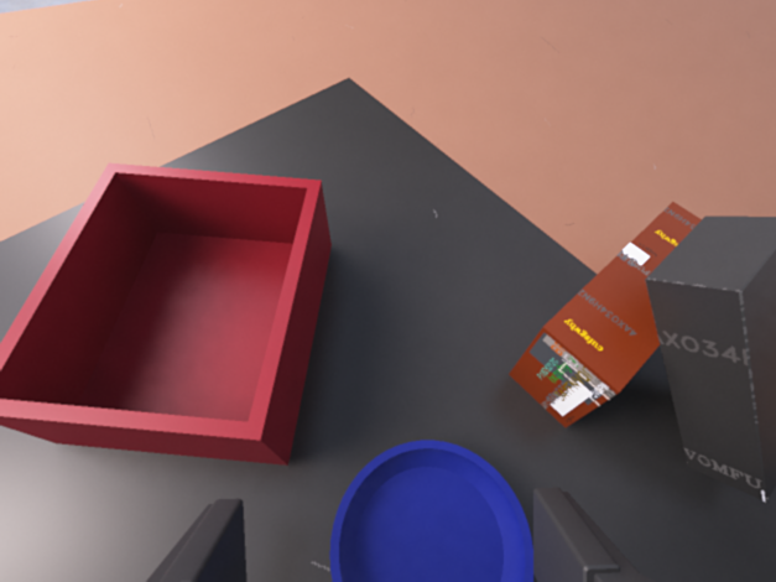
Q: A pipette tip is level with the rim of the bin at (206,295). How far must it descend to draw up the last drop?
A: 4.2cm
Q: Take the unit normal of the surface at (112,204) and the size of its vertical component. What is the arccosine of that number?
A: 90°
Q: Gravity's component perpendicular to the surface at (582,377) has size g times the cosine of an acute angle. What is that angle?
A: 90°
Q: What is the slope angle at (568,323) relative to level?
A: 0°
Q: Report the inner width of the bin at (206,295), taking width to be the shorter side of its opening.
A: 8.5cm
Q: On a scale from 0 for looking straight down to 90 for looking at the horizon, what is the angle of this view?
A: 30°
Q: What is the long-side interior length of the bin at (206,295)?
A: 10.0cm
